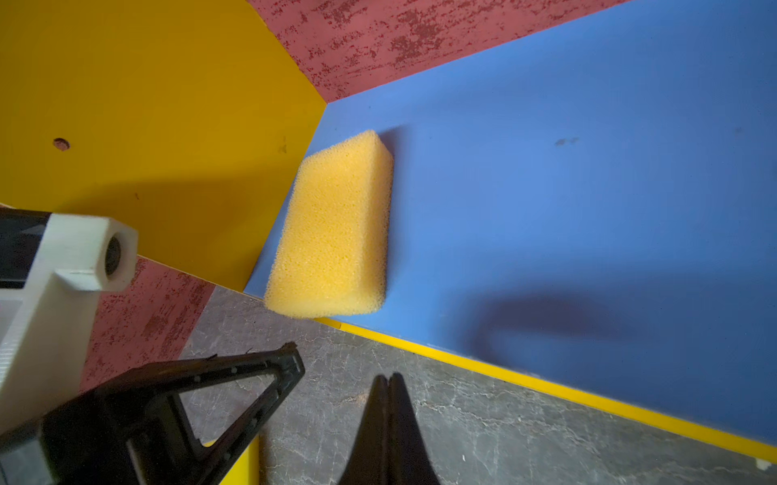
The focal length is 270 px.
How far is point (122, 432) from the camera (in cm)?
10.7
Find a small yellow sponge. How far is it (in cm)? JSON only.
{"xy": [327, 277], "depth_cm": 15.0}
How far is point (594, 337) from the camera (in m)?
0.101
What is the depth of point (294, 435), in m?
0.305
